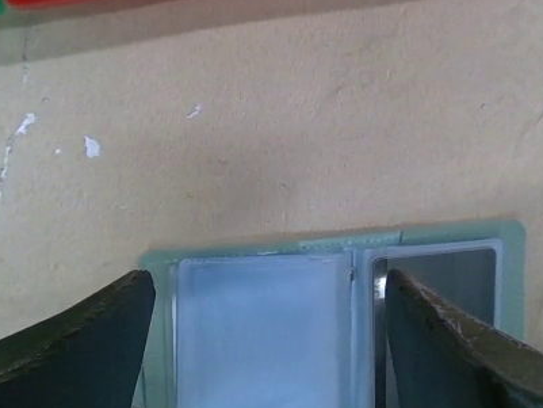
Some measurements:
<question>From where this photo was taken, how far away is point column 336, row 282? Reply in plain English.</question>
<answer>From the lens, point column 336, row 282 is about 0.203 m away.</answer>
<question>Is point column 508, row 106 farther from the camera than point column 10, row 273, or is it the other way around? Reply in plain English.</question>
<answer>When point column 508, row 106 and point column 10, row 273 are compared by camera distance, the farther is point column 508, row 106.</answer>
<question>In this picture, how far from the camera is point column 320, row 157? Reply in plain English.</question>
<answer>From where the picture was taken, point column 320, row 157 is about 0.200 m away.</answer>
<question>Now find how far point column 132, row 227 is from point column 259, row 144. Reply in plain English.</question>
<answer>A straight line from point column 259, row 144 to point column 132, row 227 would be 0.054 m long.</answer>
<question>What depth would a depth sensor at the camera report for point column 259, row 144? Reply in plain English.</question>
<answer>The distance between the lens and point column 259, row 144 is 0.194 m.</answer>
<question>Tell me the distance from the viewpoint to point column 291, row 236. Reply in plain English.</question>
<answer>Relative to the camera, point column 291, row 236 sits at a depth of 0.202 m.</answer>
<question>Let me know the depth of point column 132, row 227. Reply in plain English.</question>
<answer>From where the picture was taken, point column 132, row 227 is about 0.189 m away.</answer>
